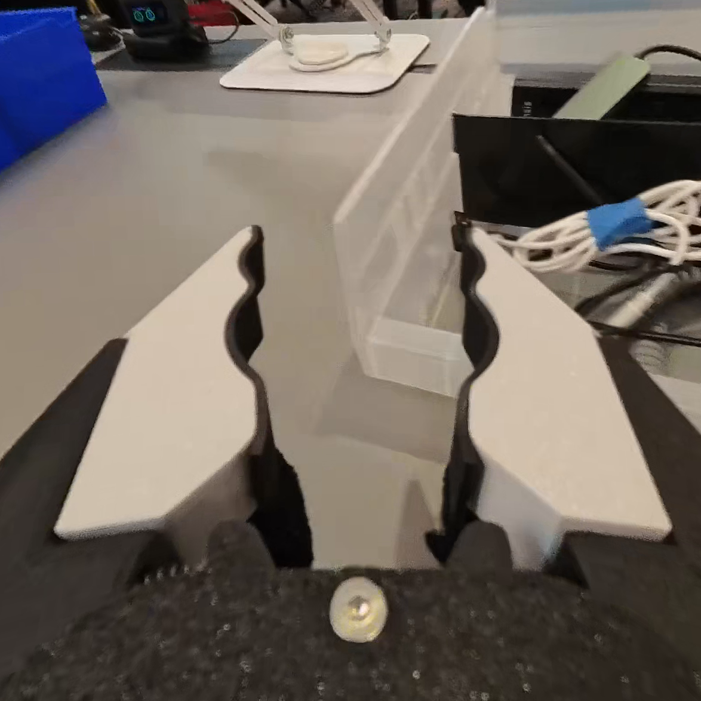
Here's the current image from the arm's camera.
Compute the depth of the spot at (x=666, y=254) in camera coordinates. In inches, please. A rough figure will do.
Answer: 8in
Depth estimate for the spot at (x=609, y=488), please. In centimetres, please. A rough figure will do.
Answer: 7cm
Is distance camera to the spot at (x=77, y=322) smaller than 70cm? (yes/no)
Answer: yes
